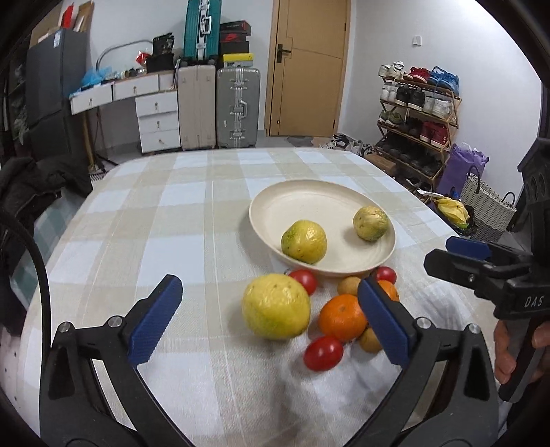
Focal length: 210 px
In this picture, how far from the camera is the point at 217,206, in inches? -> Roughly 12.3 inches.
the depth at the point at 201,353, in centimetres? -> Roughly 13.9 centimetres.
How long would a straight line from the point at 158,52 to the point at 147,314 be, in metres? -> Roughly 1.799 metres.
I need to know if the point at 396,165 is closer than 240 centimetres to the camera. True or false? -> True.
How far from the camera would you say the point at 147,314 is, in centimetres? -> Roughly 7.0 centimetres.
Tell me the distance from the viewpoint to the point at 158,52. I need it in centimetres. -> Roughly 106.9 centimetres.
